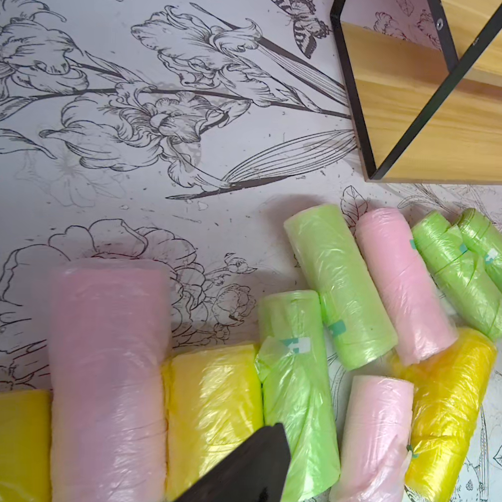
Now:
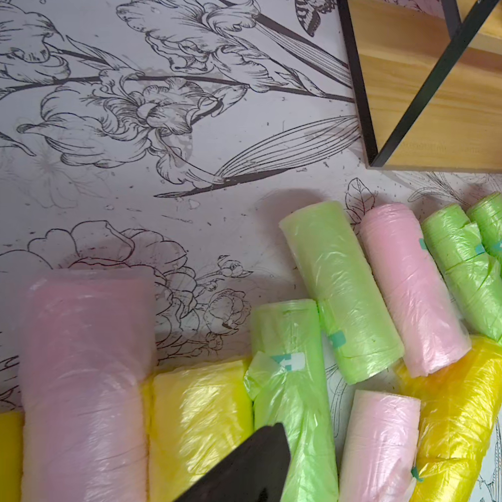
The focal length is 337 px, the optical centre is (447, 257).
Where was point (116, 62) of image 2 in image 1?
[131, 76]
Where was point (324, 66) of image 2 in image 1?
[320, 85]
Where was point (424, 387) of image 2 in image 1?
[416, 374]
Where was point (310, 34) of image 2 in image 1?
[308, 56]
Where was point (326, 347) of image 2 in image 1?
[327, 337]
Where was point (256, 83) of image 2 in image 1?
[259, 98]
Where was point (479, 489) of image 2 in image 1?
[466, 471]
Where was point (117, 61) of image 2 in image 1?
[132, 75]
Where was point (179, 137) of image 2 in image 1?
[189, 145]
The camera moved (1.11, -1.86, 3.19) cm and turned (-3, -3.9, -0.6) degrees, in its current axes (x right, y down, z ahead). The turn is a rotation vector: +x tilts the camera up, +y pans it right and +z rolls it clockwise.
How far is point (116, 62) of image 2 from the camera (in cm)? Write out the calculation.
Same point in image 1: (131, 76)
Lens distortion: small, but non-square pixels can throw off triangulation
Depth ~ 25.8 cm
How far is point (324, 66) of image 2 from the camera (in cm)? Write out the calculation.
Same point in image 1: (320, 85)
Lens distortion: small, but non-square pixels can throw off triangulation
Depth ~ 34.7 cm
